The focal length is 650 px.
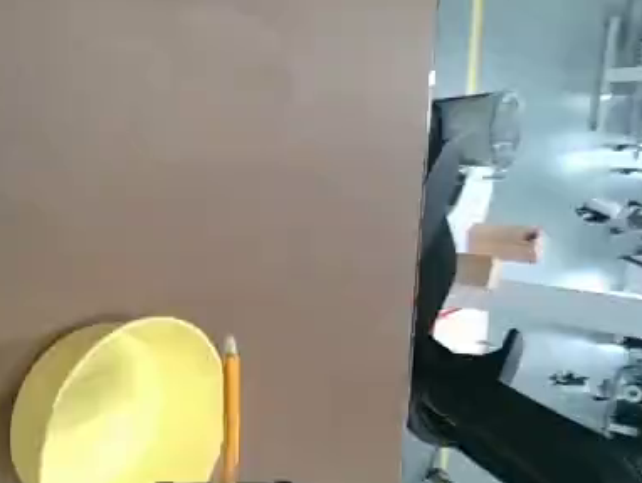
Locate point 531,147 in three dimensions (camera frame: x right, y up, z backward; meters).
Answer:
(1.006, 0.443, -3.278)

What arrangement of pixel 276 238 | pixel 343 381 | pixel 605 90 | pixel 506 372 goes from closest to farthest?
pixel 276 238 < pixel 343 381 < pixel 506 372 < pixel 605 90

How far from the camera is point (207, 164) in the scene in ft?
1.268

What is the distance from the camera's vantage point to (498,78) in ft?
9.357

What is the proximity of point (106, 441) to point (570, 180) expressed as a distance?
3886mm

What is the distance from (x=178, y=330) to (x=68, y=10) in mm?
159

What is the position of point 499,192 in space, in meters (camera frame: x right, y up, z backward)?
(0.794, 0.210, -3.019)

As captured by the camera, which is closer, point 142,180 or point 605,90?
point 142,180

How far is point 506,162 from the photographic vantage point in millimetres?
2201

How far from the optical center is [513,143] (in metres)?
2.229

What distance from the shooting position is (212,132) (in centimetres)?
38.7

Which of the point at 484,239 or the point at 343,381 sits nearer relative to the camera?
the point at 343,381

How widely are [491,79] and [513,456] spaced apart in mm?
2150

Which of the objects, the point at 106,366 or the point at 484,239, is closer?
the point at 106,366

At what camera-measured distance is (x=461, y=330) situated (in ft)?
8.124

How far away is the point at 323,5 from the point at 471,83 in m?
2.332

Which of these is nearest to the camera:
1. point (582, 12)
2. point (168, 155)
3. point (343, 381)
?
point (168, 155)

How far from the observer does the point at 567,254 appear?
4.025 m

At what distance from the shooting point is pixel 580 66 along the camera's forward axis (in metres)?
3.767

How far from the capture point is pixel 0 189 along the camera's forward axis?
27.8 centimetres

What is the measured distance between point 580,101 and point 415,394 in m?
3.297

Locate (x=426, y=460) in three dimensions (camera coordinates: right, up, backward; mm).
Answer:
(422, -879, -2576)

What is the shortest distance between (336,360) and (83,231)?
0.275 metres
